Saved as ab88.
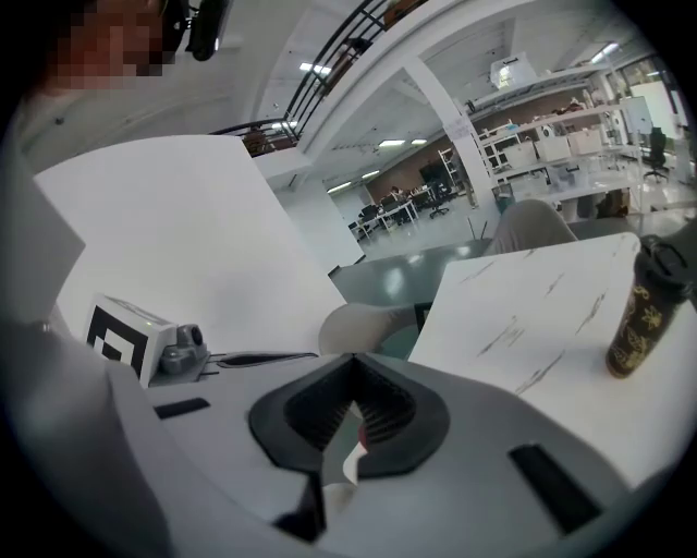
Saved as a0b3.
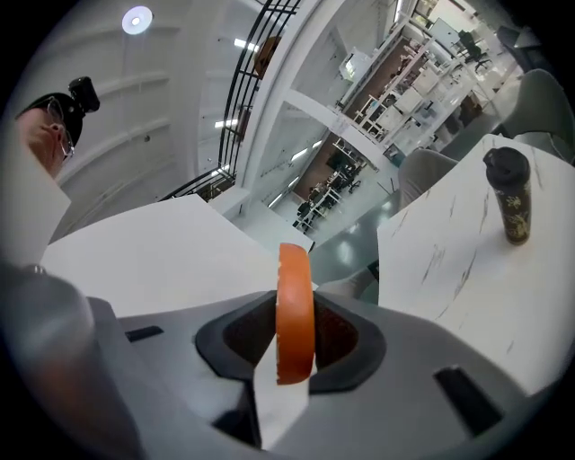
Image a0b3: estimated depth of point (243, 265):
1.1 m
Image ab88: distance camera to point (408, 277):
2.3 m
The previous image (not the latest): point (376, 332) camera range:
0.7 m
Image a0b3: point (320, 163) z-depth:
5.7 m
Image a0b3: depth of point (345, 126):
1.6 m
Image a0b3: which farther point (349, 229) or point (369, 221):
point (349, 229)
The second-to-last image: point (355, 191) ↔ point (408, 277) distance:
4.7 m
